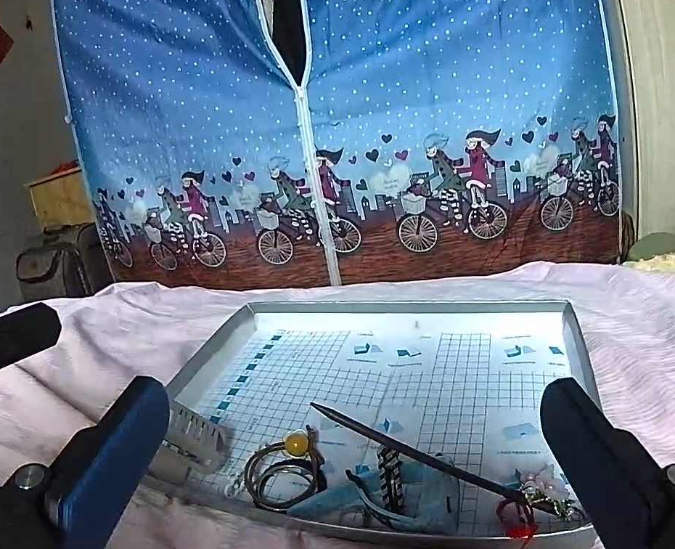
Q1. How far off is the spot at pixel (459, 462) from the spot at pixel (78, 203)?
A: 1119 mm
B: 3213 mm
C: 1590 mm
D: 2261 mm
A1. C

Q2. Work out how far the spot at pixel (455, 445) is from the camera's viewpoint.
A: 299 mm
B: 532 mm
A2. A

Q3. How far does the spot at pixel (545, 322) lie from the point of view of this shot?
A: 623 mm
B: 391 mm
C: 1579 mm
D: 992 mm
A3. B

